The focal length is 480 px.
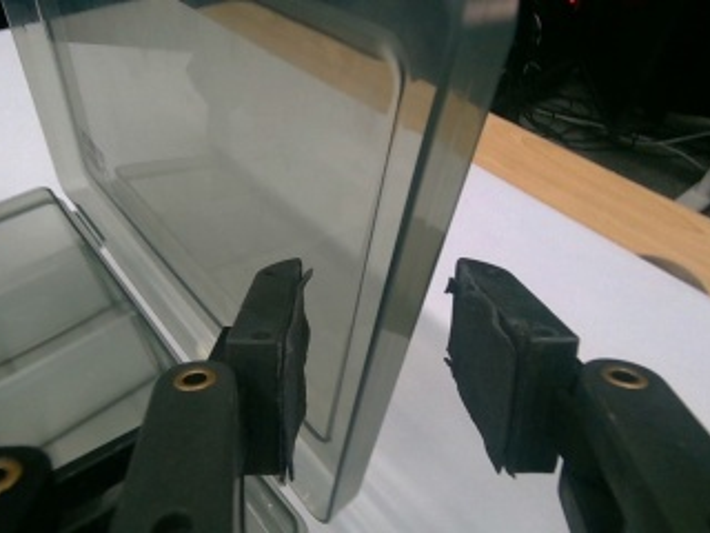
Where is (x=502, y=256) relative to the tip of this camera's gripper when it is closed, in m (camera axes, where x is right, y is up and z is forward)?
(0.075, 0.012, 0.153)

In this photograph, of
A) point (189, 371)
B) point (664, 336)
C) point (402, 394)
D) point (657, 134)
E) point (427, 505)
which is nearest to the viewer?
point (189, 371)

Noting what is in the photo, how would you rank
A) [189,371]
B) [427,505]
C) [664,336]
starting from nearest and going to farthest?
[189,371], [427,505], [664,336]

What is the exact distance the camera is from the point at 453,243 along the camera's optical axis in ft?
0.886

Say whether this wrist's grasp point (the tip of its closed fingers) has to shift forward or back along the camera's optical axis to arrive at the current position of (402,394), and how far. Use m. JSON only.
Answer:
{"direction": "forward", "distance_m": 0.092}

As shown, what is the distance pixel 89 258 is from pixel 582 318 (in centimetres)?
22.6

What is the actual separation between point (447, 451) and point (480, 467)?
1.3 cm

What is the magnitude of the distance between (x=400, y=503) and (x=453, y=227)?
0.509 ft

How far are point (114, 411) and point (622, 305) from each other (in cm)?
23.9

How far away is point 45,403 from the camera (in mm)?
164

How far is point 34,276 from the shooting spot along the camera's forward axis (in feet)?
0.609

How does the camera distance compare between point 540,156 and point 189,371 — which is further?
point 540,156

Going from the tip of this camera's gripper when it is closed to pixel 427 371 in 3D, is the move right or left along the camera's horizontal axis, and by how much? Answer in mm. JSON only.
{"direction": "right", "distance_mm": 27}

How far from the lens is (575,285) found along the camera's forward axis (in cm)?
25.3

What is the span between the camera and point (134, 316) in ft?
0.561

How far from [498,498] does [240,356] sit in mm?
146

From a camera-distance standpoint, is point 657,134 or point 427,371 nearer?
point 427,371

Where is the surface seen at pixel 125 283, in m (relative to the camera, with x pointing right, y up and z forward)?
(-0.092, -0.007, 0.188)

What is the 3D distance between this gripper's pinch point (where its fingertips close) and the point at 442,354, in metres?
0.117

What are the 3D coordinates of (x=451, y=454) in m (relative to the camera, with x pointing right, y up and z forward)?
(0.037, -0.073, 0.189)

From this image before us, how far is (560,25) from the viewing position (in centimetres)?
163.1

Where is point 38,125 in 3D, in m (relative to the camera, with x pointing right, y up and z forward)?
(-0.225, 0.100, 0.332)

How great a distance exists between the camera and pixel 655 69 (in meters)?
1.383

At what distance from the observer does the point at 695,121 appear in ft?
5.552

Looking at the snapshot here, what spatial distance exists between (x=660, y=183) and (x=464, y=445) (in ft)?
5.329

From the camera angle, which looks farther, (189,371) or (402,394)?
(402,394)

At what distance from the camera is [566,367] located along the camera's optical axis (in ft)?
0.239
